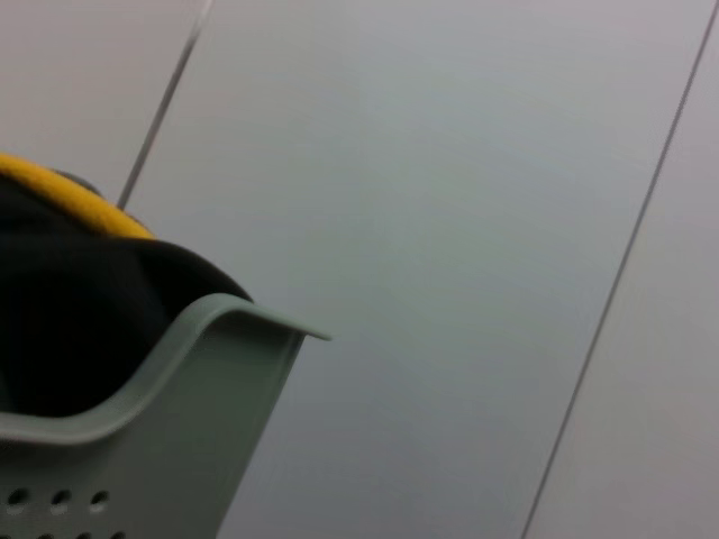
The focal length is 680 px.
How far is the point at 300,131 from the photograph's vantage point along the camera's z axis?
422mm

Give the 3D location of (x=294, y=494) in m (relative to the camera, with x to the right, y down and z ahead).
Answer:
(-0.037, 0.144, 0.445)

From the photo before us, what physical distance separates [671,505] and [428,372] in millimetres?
318

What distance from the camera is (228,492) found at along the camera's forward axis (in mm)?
205

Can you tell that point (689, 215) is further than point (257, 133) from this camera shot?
Yes

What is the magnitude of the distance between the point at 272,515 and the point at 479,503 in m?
0.170

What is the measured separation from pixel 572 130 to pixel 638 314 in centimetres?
17.5

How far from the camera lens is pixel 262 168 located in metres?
0.413

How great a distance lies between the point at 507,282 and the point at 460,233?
5.8 cm

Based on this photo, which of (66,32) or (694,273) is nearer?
(66,32)

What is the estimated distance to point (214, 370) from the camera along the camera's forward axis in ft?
0.588

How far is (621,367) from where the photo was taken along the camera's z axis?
582mm

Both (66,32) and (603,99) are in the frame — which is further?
(603,99)

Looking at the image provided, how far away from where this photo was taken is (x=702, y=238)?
61.8 centimetres

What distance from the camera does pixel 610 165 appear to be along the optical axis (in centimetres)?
54.7

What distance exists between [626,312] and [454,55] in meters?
0.267

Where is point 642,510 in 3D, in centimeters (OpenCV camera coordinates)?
(25.9, 21.3, 61.7)

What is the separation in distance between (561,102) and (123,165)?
32.0 centimetres

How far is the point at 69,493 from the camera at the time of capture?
0.158 m

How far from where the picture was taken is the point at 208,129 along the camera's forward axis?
397 mm

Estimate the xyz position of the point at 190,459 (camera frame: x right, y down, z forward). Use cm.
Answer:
(-4.4, 5.1, 18.6)
